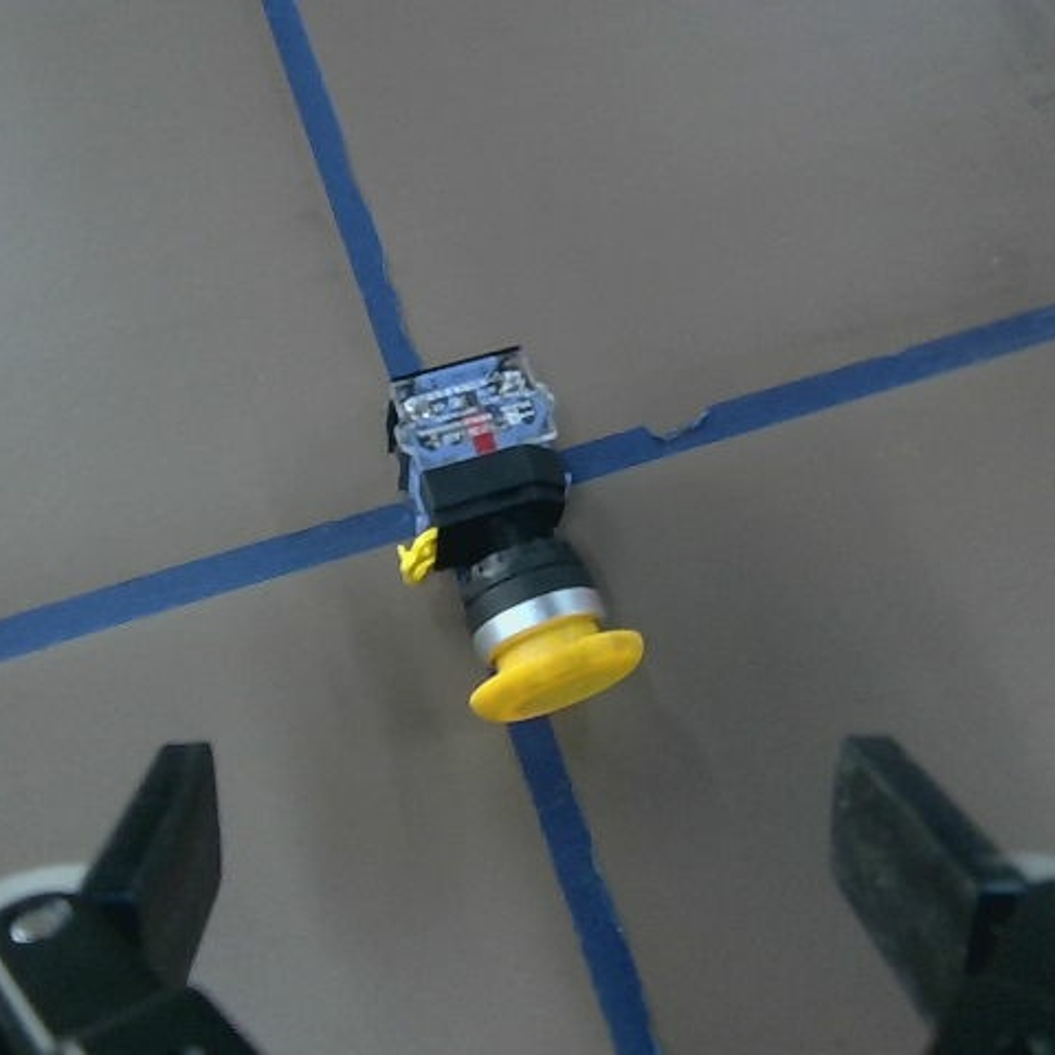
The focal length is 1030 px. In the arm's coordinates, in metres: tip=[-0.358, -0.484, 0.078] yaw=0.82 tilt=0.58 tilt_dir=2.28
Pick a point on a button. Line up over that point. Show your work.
Button: at (497, 561)
Where the gripper would land: (488, 819)
Error right in the image ~ 0.001 m
Error up in the image ~ 0.049 m
Image right, in the arm's axes = (cos(yaw), sin(yaw)) = (cos(0.82), sin(0.82)) = (0.682, 0.731)
Image up, in the arm's axes = (-sin(yaw), cos(yaw)) = (-0.731, 0.682)
Move = error right * image right + error up * image up = 0.001 * (0.682, 0.731) + 0.049 * (-0.731, 0.682) = (-0.035, 0.034) m
Goal = tip + move = (-0.358, -0.484) + (-0.035, 0.034) = (-0.393, -0.450) m
Distance to move = sqrt((-0.035)**2 + 0.034**2) = 0.049 m
Lined up already (within 0.02 m)? 0.049 >= 0.02, so no
